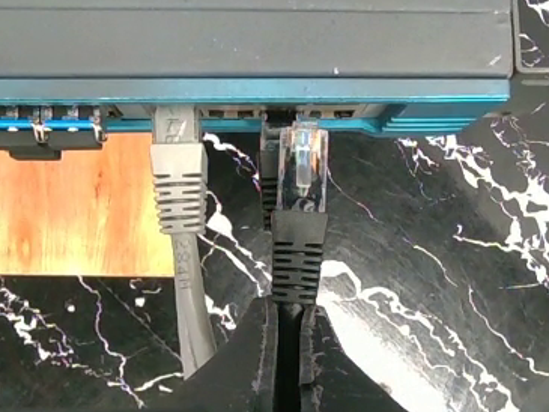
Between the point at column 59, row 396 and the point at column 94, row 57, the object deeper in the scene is the point at column 59, row 396.
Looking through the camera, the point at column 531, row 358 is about 42 cm away.
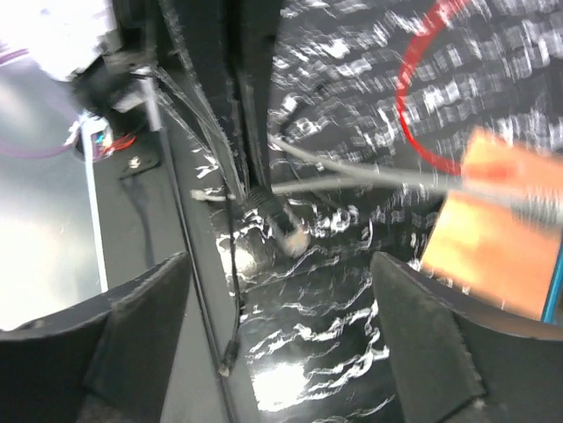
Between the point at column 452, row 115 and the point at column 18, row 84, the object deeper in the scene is the point at column 18, row 84.
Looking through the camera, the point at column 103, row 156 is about 56 cm away.
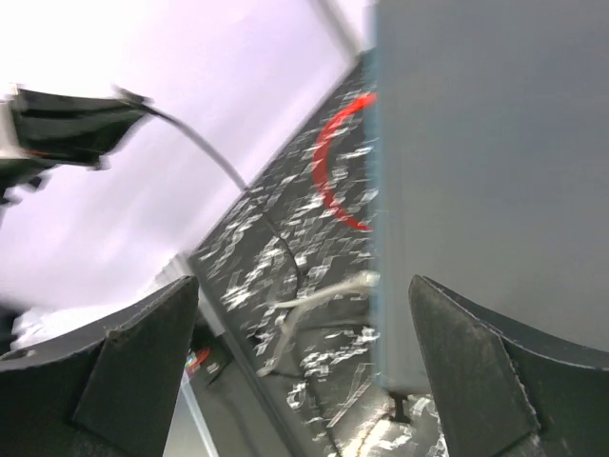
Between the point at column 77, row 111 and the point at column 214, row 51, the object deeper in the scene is the point at column 214, row 51.
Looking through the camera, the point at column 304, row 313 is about 68 cm away.
